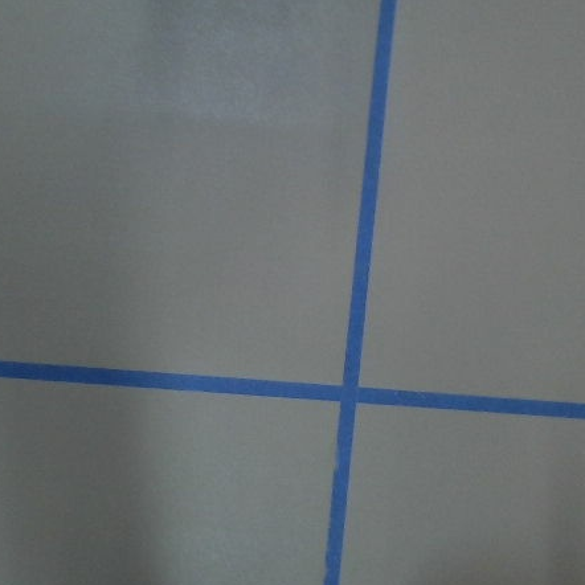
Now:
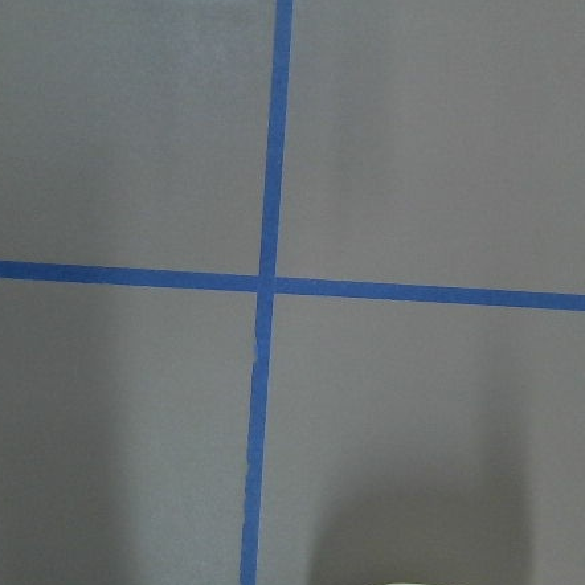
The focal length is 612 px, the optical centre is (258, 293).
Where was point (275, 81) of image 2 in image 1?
[364, 199]
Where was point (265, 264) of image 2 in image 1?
[349, 374]
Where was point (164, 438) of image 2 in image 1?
[247, 541]
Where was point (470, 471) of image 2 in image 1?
[539, 578]
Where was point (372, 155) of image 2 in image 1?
[454, 271]
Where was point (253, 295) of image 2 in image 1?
[336, 404]
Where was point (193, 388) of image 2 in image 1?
[276, 493]
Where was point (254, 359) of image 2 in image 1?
[335, 466]
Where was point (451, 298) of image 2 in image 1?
[526, 410]
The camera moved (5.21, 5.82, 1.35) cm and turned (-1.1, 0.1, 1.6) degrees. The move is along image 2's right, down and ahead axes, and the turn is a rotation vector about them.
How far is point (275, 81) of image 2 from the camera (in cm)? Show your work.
Same point in image 1: (364, 199)
Lens distortion: small
With the camera's turn undone = (364, 199) rotated by (1.1, -0.1, -1.6) degrees = (360, 184)
Shift in y = 184 - 81 = 103 px
Pixels from centre = 184 - 293 = -109 px
Depth = (focal length · move down - pixels from centre · move ahead) / shift = (612 · 5.82 - (-109) · 1.35) / 103 = (3561.84 - (-147.15)) / 103 = 3708.99 / 103 = 36.0 cm
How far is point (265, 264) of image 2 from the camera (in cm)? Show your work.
Same point in image 1: (349, 374)
Lens distortion: small
With the camera's turn undone = (349, 374) rotated by (1.1, -0.1, -1.6) degrees = (350, 360)
Shift in y = 360 - 264 = 96 px
Pixels from centre = 360 - 293 = 67 px
Depth = (focal length · move down - pixels from centre · move ahead) / shift = (612 · 5.82 - 67 · 1.35) / 96 = (3561.84 - 90.45) / 96 = 3471.39 / 96 = 36.2 cm
